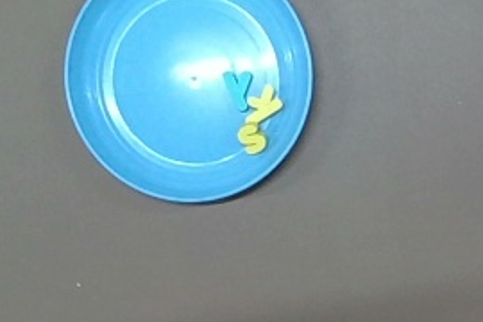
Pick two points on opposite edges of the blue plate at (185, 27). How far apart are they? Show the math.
Physical span ≈ 19.7 cm
Opposite edges: (67, 76), (312, 76)
Span in the image = 312 - 67 = 245 px
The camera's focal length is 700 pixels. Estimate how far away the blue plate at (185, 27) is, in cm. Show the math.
Distance from the camera = focal length * physical span / span in the image = 700 * 19.7 / 245 = 56.3 cm
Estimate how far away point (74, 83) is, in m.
0.555
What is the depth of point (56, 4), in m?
0.571
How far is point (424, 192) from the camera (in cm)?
57.6
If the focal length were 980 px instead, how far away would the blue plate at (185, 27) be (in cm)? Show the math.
Distance from the camera = focal length * physical span / span in the image = 980 * 19.7 / 245 = 78.8 cm
